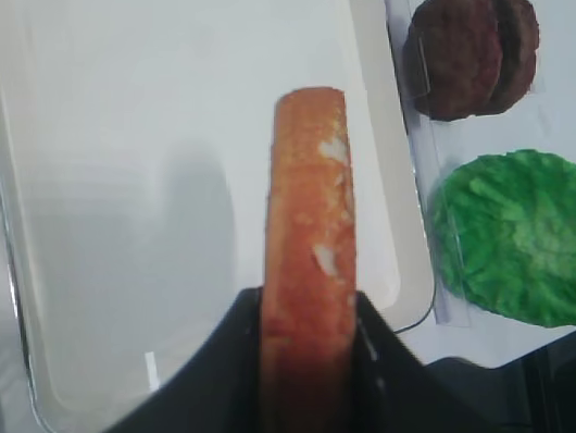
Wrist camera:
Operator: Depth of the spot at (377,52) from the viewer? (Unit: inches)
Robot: 14.2 inches
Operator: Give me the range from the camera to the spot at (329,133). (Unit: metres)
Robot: 0.098 metres
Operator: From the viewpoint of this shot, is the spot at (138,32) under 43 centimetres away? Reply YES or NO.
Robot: YES
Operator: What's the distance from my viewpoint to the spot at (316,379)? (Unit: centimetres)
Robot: 8.8 centimetres
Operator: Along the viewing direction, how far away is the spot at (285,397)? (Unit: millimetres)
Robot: 89 millimetres
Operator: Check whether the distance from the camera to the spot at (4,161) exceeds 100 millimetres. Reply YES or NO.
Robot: YES
